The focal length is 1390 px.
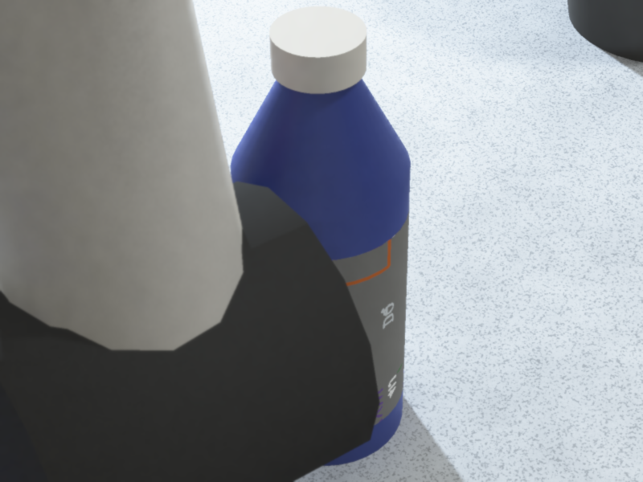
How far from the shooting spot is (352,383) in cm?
27.8

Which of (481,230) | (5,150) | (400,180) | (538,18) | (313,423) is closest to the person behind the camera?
(5,150)

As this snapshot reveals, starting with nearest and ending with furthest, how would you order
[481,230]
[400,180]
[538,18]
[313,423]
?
1. [313,423]
2. [400,180]
3. [481,230]
4. [538,18]

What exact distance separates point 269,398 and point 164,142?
0.055 m

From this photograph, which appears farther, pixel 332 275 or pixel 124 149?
pixel 332 275

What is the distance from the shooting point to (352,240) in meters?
0.443

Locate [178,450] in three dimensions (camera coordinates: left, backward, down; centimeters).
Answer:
(2.7, -25.9, 3.9)

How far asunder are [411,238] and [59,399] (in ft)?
1.216

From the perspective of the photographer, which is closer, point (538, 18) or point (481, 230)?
point (481, 230)

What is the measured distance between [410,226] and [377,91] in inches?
4.24

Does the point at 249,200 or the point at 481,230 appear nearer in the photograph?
the point at 249,200

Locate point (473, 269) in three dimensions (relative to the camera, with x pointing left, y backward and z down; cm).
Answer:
(-6.5, -59.3, 1.2)

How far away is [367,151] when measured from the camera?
0.436 m

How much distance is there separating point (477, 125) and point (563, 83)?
2.32 inches

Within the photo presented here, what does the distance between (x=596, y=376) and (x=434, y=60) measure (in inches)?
9.22

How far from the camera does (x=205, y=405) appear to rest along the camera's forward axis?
0.858 ft

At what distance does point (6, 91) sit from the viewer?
0.773 feet

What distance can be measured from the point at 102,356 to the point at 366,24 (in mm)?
515

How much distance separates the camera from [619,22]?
0.704 meters

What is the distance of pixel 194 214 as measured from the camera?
0.255m

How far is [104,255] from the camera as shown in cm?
24.9

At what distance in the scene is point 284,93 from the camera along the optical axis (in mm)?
432

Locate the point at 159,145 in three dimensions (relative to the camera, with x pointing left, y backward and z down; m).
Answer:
(0.029, -0.246, -0.017)
